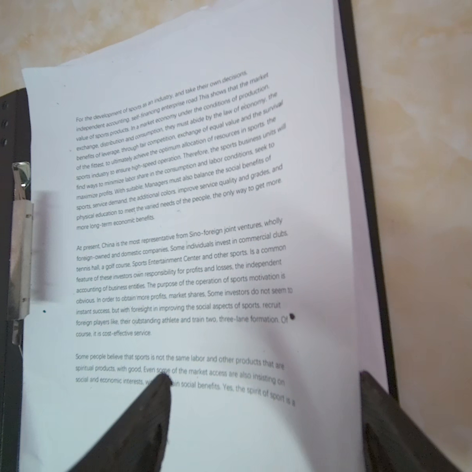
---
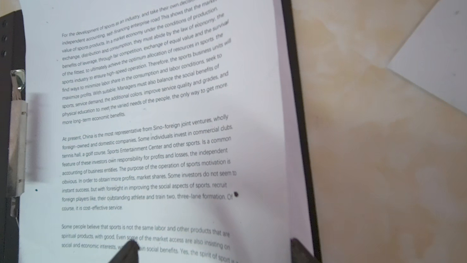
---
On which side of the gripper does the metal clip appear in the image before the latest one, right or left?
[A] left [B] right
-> A
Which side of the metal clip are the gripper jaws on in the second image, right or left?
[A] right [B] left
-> A
